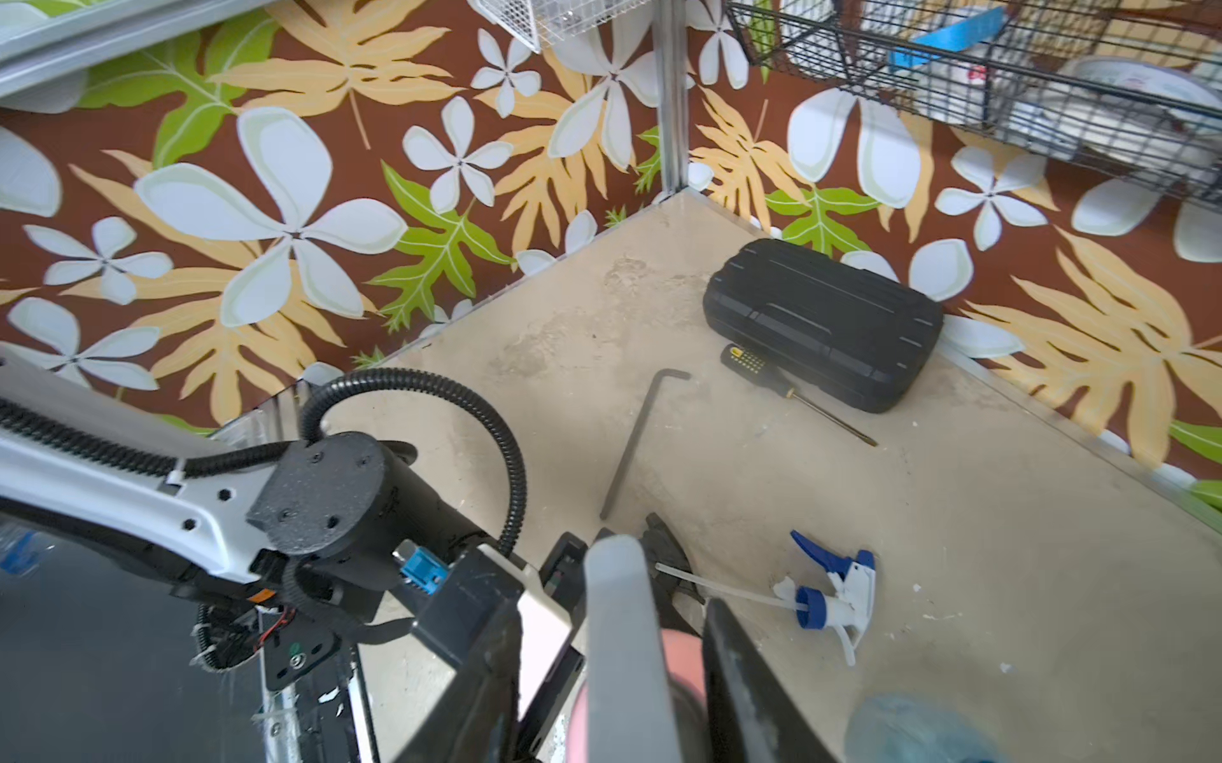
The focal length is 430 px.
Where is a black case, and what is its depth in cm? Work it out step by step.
Pixel: (829, 319)
Opposite edges: (792, 372), (846, 265)
Size in the image = √((846 − 792)² + (372 − 265)²) = 120 px
Real size ≈ 14.2 cm
Distance from the camera = focal length × real size ÷ size in the image = 430 × 14.2 ÷ 120 = 50.9 cm
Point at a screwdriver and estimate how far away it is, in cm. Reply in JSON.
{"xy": [740, 358], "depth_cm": 52.8}
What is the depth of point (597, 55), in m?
0.631
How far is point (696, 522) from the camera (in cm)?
44.9
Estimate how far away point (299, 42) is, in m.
0.451
